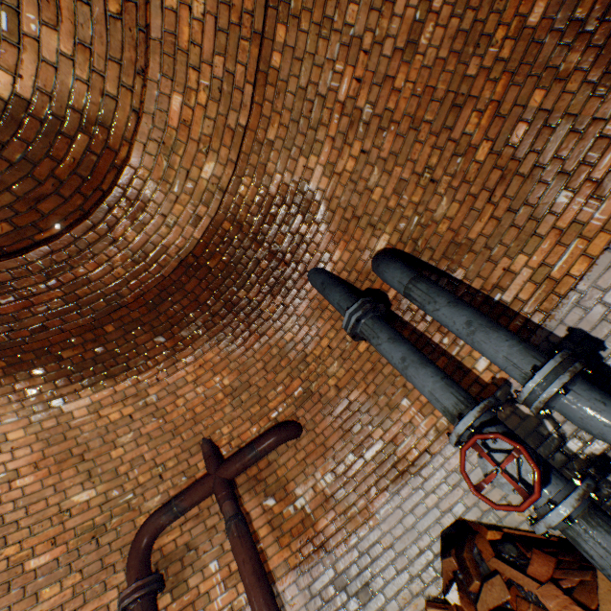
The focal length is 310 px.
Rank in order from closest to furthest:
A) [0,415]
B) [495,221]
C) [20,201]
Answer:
[20,201], [495,221], [0,415]

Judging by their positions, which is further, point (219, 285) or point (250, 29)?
point (219, 285)

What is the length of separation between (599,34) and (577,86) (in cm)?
30

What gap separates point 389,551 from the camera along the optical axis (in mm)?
2841

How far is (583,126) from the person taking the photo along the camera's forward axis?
2.27 meters

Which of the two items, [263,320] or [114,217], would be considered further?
[263,320]

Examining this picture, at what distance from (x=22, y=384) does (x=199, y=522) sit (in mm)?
2289

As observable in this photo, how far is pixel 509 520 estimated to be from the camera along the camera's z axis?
8.20 ft

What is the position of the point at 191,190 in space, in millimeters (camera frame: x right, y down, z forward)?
(-1055, -1065, 2834)

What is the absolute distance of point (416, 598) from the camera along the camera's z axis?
2612mm

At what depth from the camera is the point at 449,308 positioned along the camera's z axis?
241cm

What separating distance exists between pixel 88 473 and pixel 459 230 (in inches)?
179

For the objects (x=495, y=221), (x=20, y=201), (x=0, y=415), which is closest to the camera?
(x=20, y=201)

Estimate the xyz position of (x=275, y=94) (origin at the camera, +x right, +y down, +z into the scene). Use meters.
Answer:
(-0.27, -1.93, 2.80)

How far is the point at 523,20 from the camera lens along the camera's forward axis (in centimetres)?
233

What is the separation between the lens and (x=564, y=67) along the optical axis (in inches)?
89.6

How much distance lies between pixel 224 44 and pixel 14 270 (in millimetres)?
2455

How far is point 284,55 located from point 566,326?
3251 mm

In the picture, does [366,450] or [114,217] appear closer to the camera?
[114,217]

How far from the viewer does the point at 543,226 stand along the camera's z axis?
2.53 m

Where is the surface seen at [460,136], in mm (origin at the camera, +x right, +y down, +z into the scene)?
(1401, -1523, 2767)

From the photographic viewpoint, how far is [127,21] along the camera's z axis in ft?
6.89

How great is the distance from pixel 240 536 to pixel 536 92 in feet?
15.0
